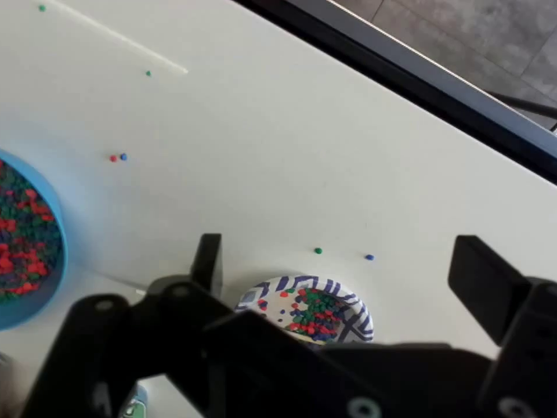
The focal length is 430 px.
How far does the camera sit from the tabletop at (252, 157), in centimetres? Estimated at 37.9cm.
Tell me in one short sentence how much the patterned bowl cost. I can't tell the bowl's price from a photo.
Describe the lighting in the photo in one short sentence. The scene is fairly evenly lit, with the gripper in the foreground looking very dark.
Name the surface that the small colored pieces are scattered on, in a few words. A white tabletop
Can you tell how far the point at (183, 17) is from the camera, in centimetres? Roughly 34.0cm.
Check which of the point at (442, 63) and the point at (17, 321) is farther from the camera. Looks like the point at (442, 63).
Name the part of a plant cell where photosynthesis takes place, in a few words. The chloroplast
